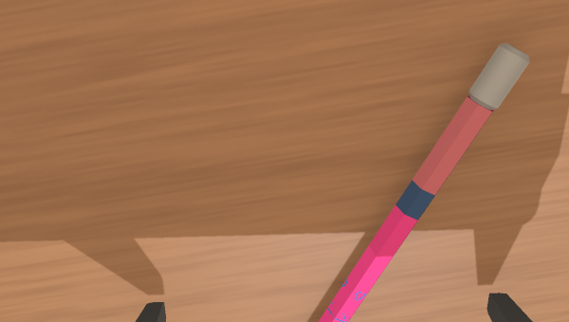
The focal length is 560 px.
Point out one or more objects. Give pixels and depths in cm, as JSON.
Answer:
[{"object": "pencil", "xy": [410, 208], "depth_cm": 13.0}]

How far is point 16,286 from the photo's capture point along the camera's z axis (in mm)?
147

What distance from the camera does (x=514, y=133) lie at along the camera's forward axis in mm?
130

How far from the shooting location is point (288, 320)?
15.3 cm

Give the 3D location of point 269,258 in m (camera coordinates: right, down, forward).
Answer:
(-0.004, 0.025, 0.144)

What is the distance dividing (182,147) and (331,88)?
0.121 ft

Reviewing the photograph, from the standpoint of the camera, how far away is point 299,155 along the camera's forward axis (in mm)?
132

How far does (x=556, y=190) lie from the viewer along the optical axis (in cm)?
13.6

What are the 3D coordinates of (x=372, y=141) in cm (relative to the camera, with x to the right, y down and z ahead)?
(2.1, -0.5, 13.0)

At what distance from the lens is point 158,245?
0.466 ft

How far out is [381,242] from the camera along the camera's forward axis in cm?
13.5

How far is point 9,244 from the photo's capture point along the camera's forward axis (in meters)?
0.141
